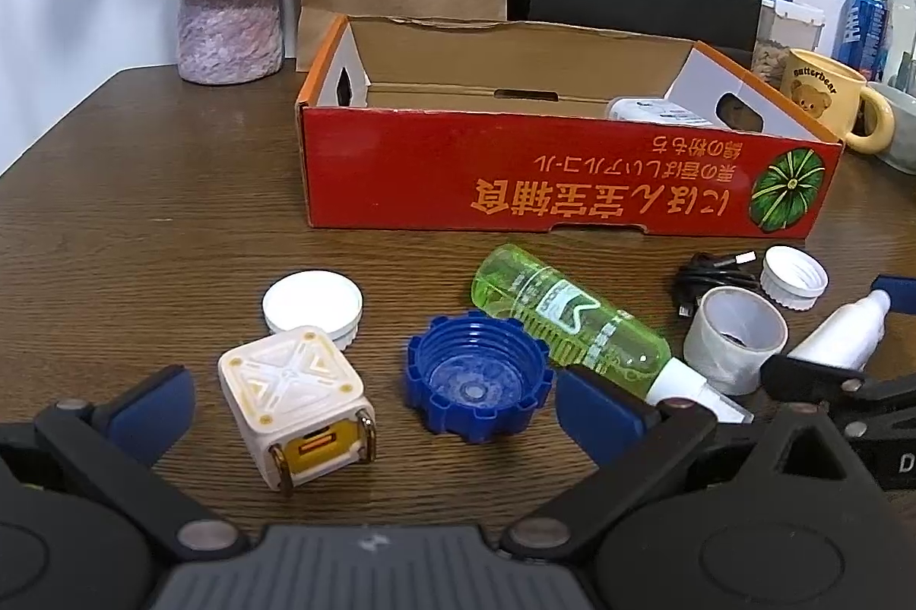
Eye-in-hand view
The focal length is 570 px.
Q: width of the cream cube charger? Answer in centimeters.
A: Probably around 4.2cm.
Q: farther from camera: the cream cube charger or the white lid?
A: The white lid lies farther out.
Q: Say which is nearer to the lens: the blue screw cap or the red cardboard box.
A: Looks like the blue screw cap.
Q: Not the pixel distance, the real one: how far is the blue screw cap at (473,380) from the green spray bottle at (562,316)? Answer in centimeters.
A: Looks like 4.3cm.
